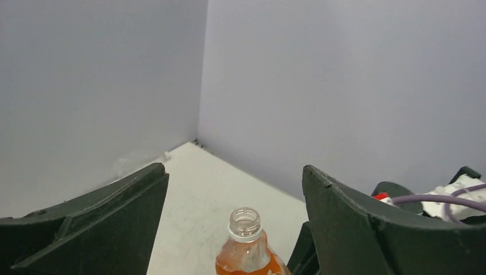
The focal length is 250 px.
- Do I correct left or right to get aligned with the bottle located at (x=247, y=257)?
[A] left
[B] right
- B
